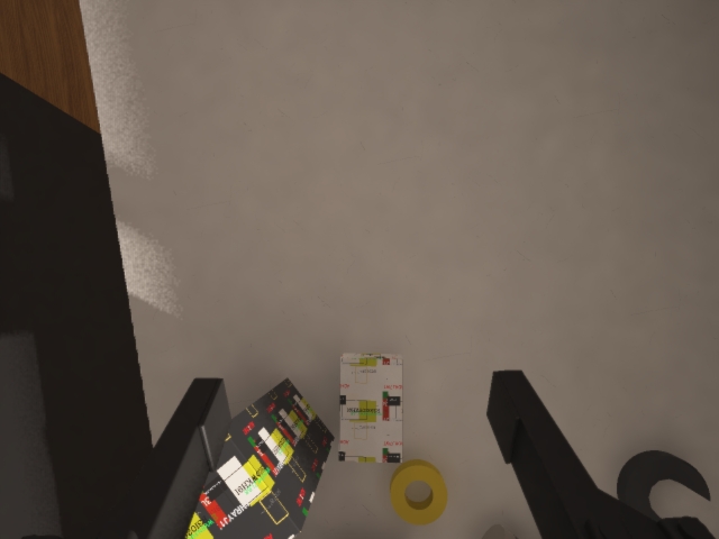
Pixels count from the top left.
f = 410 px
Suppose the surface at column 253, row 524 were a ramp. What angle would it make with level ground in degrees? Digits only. 0
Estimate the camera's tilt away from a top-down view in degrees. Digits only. 6
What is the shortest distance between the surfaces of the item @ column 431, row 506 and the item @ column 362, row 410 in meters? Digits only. 0.016
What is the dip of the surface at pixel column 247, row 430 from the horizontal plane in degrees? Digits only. 90
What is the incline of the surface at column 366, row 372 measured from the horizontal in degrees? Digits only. 0
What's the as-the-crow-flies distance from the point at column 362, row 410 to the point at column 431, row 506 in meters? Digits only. 0.138
